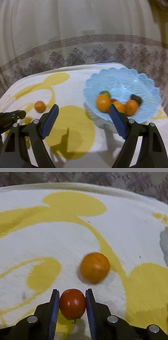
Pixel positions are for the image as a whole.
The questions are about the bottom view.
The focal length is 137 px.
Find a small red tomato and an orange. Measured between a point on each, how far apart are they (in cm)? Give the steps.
Small red tomato: at (72, 303), depth ~ 10.8 cm
Orange: at (94, 267), depth ~ 16.2 cm
Difference across the image ~ 3.7 cm
Depth difference = 16.2 - 10.8 = 5.4 cm
Total distance = sqrt(difference across the image**2 + depth difference**2) = sqrt(3.7**2 + 5.4**2) = 6.5 cm
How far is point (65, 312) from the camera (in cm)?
11.1
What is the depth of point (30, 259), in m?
0.190
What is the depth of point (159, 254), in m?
0.223
